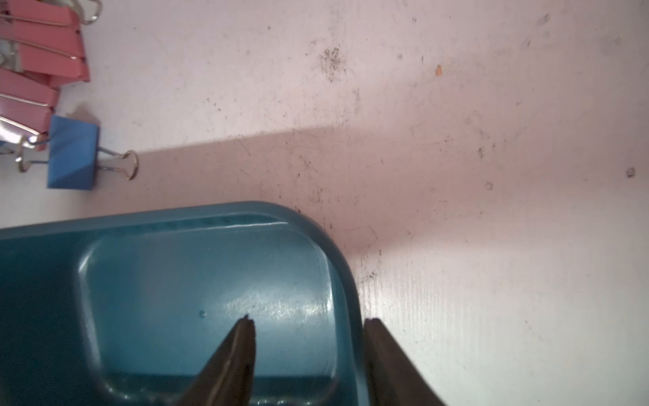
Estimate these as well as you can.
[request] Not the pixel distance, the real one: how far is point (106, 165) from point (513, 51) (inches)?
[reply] About 12 inches.
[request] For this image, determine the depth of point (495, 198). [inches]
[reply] About 6 inches.
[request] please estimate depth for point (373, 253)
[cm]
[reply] About 16 centimeters.
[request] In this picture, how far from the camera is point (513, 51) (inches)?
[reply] About 6 inches.
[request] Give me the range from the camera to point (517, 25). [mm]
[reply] About 142 millimeters.
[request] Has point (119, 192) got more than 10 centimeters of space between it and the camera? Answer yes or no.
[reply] Yes.
